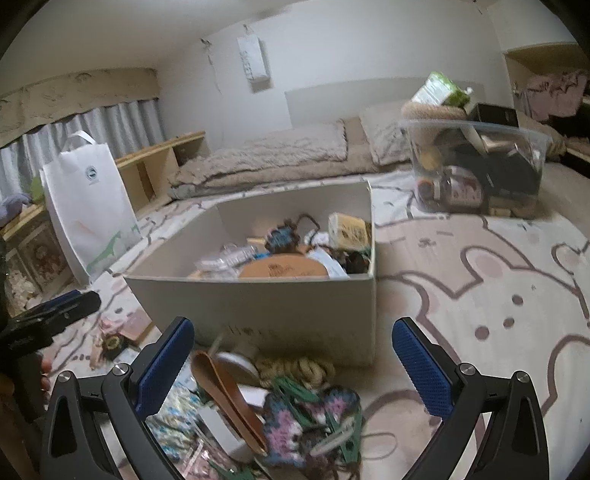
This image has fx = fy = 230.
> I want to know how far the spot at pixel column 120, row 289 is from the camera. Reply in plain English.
Seen from the camera, the spot at pixel column 120, row 289 lies at a depth of 44.3 cm.
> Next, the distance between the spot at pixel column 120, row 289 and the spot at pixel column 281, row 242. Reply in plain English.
The spot at pixel column 281, row 242 lies at a distance from the spot at pixel column 120, row 289 of about 43.8 cm.
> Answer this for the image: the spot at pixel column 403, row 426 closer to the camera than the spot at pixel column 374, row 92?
Yes.
